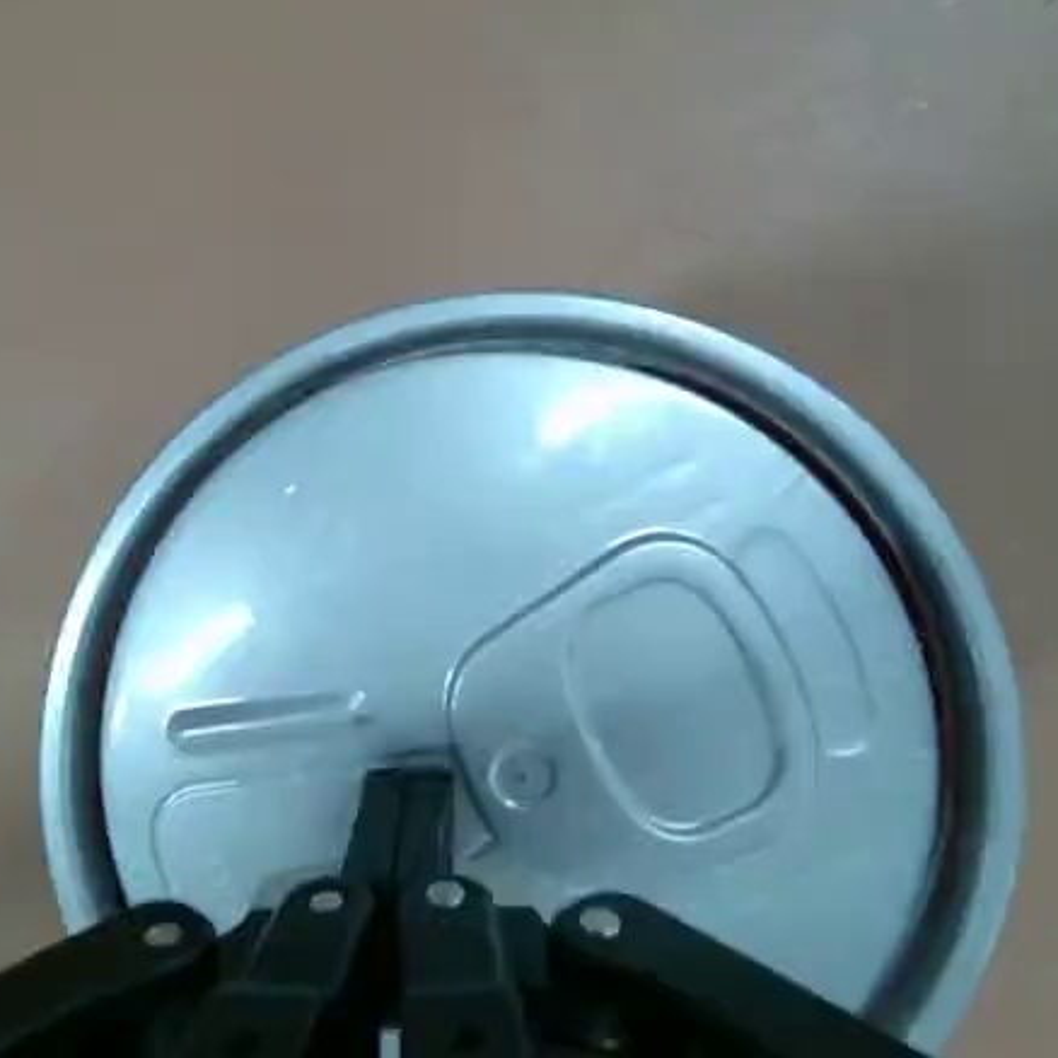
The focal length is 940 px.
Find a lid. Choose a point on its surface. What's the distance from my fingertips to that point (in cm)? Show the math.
Where the fingertips would meet: pixel (415, 810), depth ≈ 15.6 cm
Lid: pixel (537, 564), depth ≈ 15.3 cm
Ahead = object depth - fingertip depth = 15.3 - 15.6 = -0.3 cm
Right of the fingertips ≈ 2.0 cm
Down from the fingertips ≈ -4.1 cm
Total distance = √(ahead² + right² + down²) = √((-0.3)² + 2.0² + (-4.1)²) = 4.6 cm
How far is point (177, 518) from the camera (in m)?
0.16
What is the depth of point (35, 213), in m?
0.36
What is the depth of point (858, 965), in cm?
15.2
